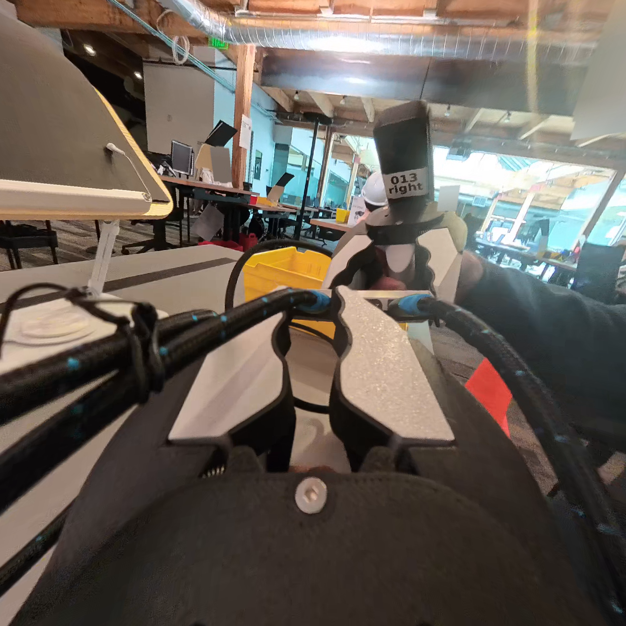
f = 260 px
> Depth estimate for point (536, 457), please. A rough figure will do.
approx. 124 cm
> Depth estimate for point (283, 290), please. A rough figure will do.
approx. 10 cm
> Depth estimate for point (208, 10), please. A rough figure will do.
approx. 325 cm
